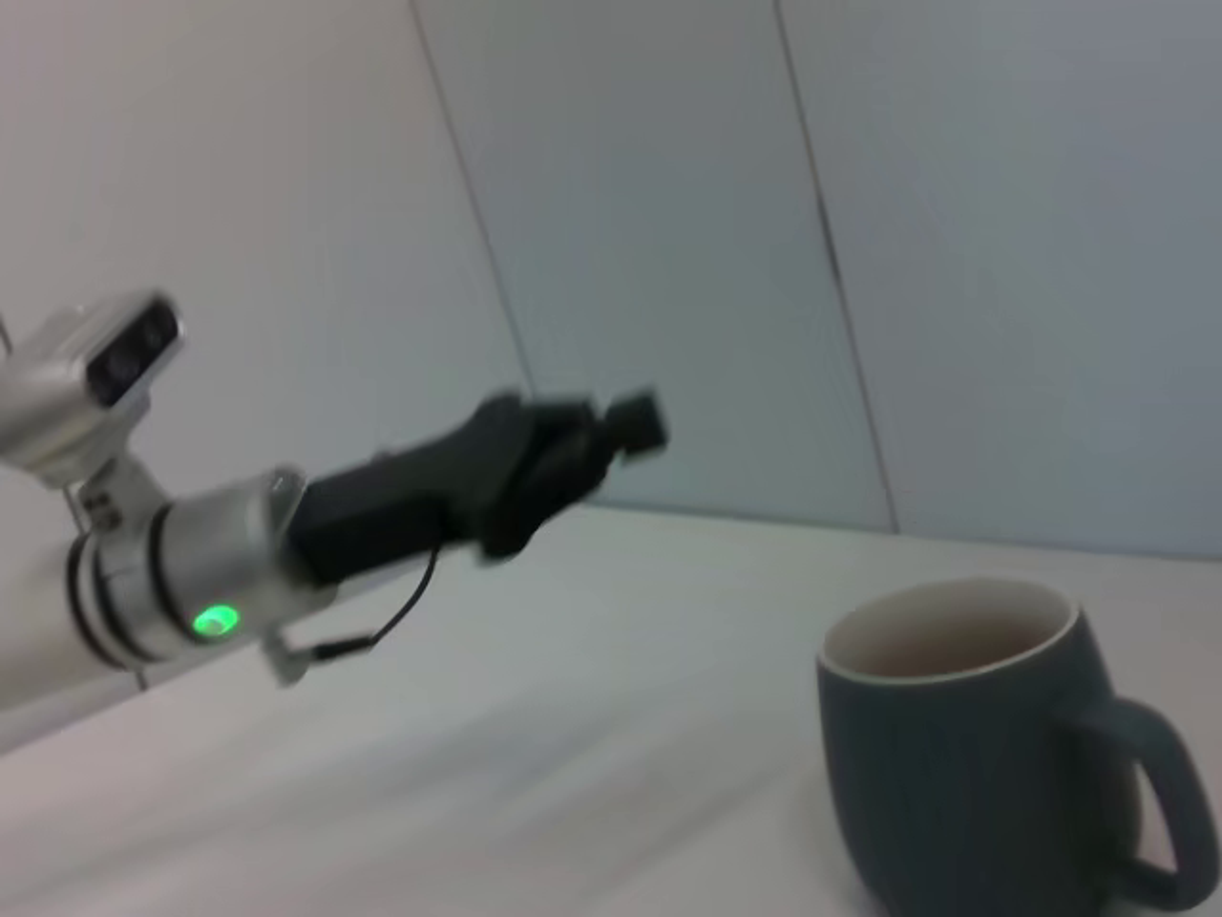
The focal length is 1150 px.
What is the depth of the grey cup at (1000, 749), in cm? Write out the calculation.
True span ≈ 10.0 cm
Edges: (826, 762), (1180, 736)
Span in the image = sqrt((1180 - 826)^2 + (762 - 736)^2) = 355 px
Distance = focal length * true span / span in the image = 1150 * 10.0 / 355 = 32.4 cm
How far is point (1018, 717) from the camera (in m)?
0.313
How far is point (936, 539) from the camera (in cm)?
68.3
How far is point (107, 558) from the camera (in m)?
0.445
